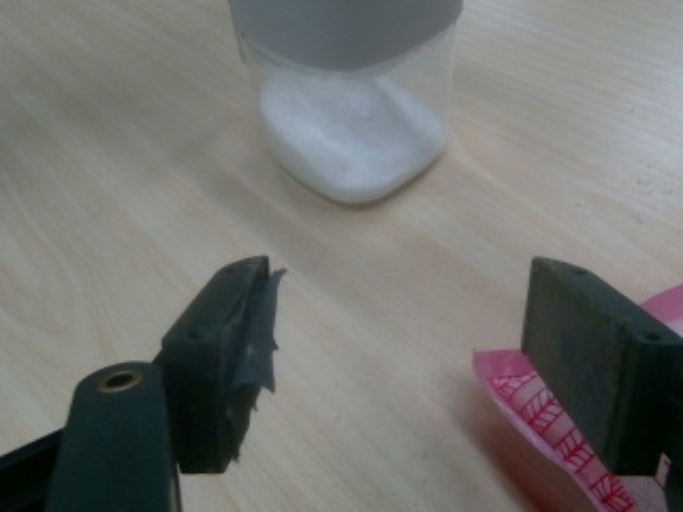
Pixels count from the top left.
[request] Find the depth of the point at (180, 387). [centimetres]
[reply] 7.0 cm.
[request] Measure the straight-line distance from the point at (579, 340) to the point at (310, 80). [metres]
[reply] 0.133 m.
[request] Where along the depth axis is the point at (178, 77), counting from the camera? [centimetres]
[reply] 28.7 cm.
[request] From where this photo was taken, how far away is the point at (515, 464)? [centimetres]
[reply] 13.7 cm.
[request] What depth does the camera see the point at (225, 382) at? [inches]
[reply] 2.8 in.
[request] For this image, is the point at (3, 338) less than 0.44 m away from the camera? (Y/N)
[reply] Y.
